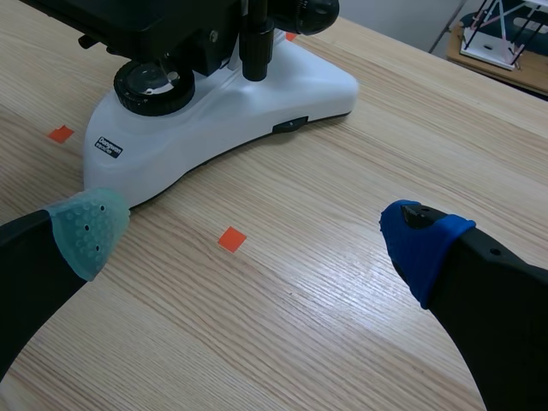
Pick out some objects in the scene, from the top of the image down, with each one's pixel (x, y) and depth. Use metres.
- white metal stand: [501, 52]; 1.008 m
- white microscope: [202, 80]; 0.293 m
- orange tape square: [59, 135]; 0.340 m
- orange tape square: [232, 239]; 0.301 m

